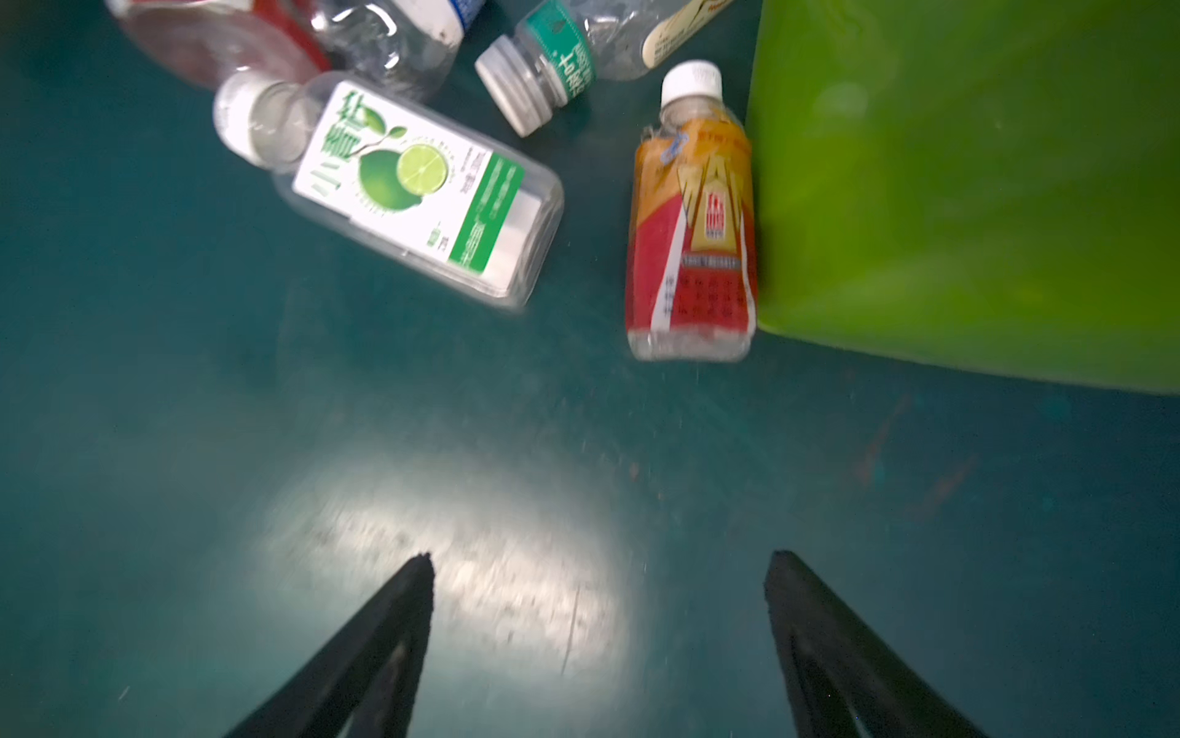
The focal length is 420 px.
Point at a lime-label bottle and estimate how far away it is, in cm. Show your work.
Position in the image: (408, 184)
Opposite edges: (218, 93), (546, 247)
Size in the image = √((546 − 218)² + (247 − 93)²) = 362 px
Real size ≈ 16.1 cm
Distance from the camera = focal length × real size ÷ size in the image = 420 × 16.1 ÷ 362 = 18.7 cm
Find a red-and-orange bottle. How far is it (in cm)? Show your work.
Position in the image: (692, 217)
Opposite edges: (691, 61), (691, 359)
Size in the image = 359 − 61 = 298 px
Real size ≈ 13.0 cm
Distance from the camera = focal length × real size ÷ size in the image = 420 × 13.0 ÷ 298 = 18.3 cm
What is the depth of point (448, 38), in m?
0.199
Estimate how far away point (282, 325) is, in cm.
22.6
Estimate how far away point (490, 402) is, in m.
0.232
